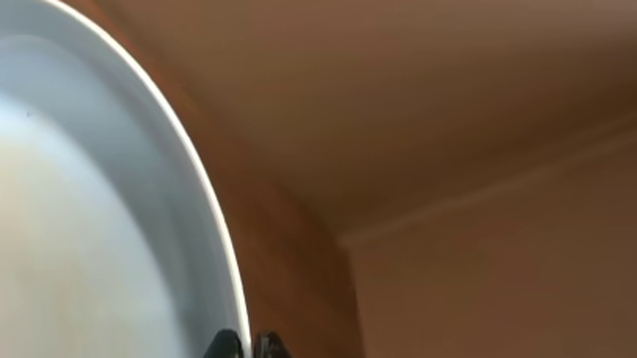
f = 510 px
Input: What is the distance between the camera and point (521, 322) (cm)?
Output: 71.5cm
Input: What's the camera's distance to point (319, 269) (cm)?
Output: 77.5cm
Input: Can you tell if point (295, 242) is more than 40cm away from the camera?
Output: yes
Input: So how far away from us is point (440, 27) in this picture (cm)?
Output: 62.5cm
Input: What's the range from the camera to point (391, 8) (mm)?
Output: 598mm
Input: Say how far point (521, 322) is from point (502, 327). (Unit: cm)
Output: 2.4cm
